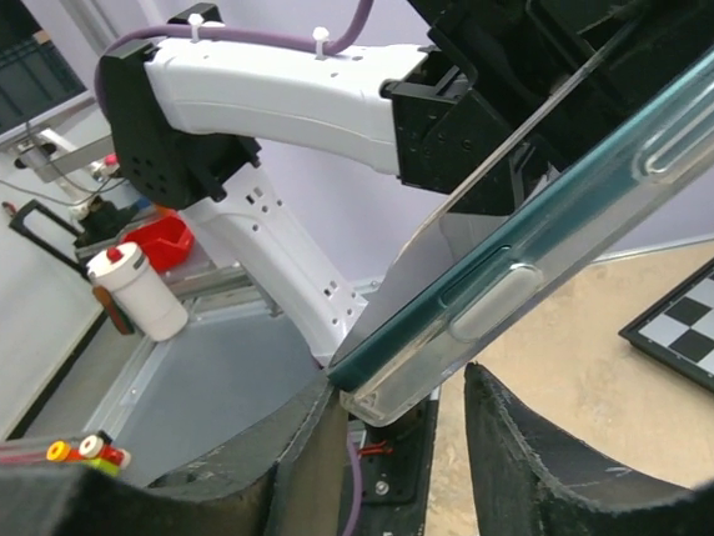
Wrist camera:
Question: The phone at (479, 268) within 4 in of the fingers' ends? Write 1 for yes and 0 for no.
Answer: 1

